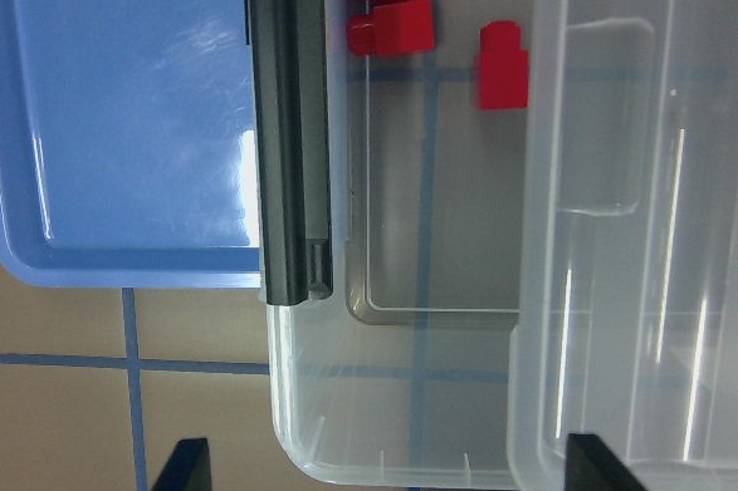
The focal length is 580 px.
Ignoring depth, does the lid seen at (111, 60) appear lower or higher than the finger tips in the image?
higher
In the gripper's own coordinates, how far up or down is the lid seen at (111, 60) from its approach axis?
up: 15.9 centimeters
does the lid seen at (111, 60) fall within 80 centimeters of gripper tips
yes
